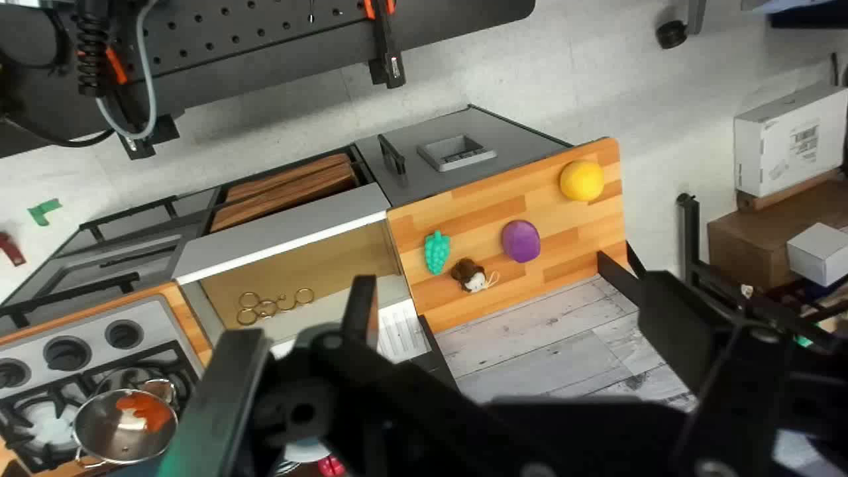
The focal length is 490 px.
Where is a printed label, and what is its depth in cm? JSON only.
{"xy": [805, 140], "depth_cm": 153.2}
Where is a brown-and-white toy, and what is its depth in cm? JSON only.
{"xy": [469, 273], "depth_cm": 80.9}
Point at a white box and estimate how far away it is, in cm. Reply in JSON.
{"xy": [769, 156], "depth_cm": 152.5}
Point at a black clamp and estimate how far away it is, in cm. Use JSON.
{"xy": [385, 40], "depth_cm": 51.9}
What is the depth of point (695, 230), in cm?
162.3
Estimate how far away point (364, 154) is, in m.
1.14
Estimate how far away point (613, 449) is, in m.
0.09
